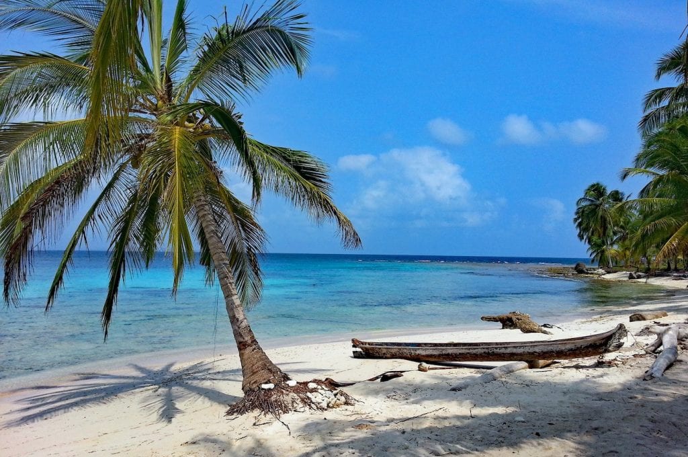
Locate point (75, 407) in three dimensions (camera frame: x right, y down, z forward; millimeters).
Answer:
(-3993, 2664, 6723)

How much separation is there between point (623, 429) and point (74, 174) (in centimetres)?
646

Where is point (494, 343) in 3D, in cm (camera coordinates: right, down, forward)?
(221, 169, 664)

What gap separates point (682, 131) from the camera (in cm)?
1579

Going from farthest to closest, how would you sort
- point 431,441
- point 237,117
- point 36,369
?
point 36,369
point 237,117
point 431,441

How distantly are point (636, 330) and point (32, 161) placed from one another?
35.8ft

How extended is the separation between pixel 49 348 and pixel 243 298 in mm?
6594

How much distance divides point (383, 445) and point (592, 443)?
1673 mm

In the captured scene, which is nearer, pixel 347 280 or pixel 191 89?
pixel 191 89

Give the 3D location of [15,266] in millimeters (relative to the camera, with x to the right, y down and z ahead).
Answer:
(-3923, 453, 5391)

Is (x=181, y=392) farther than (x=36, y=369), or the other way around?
(x=36, y=369)

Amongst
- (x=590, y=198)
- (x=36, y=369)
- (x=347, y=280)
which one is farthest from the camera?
(x=590, y=198)

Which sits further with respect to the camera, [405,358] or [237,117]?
[405,358]

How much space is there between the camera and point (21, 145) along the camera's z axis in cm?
517

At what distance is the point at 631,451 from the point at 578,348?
318cm

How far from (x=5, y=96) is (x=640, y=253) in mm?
20800

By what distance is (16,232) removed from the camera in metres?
5.47

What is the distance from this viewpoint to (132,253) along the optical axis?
650cm

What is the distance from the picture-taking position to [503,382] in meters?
5.46

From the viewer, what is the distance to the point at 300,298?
968 inches

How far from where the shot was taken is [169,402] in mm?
6449

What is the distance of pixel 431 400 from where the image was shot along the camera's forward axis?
5.04m

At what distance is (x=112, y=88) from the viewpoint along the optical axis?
3479mm
